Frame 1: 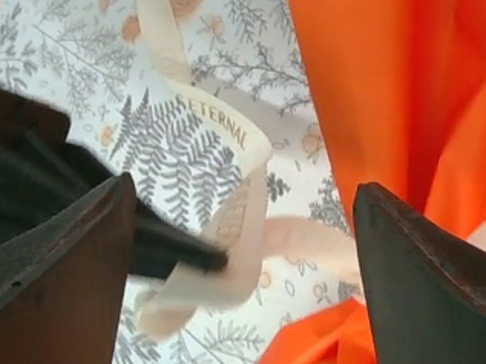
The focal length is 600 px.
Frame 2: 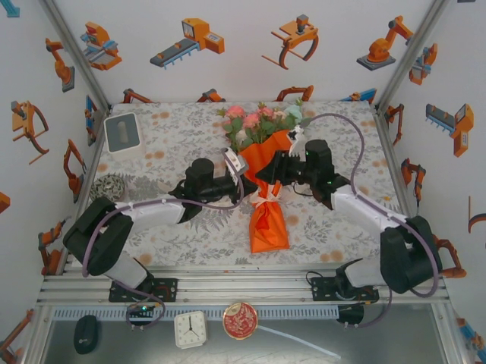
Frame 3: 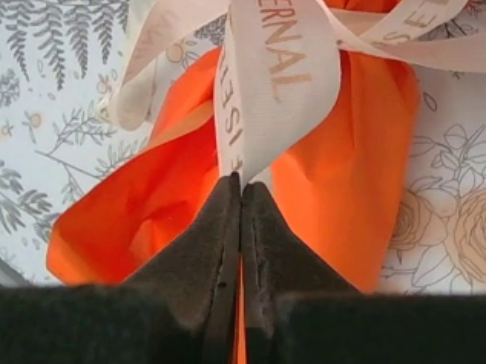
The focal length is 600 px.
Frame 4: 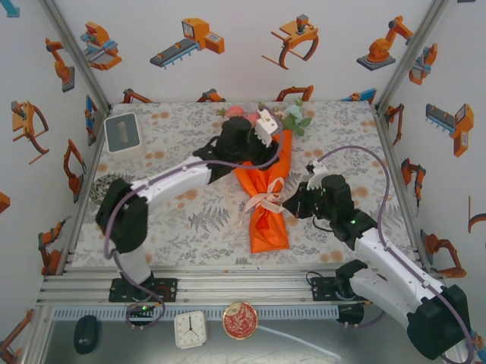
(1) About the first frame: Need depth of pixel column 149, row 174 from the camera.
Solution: It's 40.9 centimetres away.
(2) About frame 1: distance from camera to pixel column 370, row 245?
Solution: 13.1 centimetres, roughly.
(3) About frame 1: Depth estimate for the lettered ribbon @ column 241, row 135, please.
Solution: The lettered ribbon @ column 241, row 135 sits about 34.7 centimetres away.
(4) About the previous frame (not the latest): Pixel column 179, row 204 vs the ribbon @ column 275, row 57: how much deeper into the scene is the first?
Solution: 10.6 centimetres farther.
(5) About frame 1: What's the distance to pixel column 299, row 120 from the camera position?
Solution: Pixel column 299, row 120 sits about 33.3 centimetres away.
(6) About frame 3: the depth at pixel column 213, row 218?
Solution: Roughly 11.5 centimetres from the viewpoint.
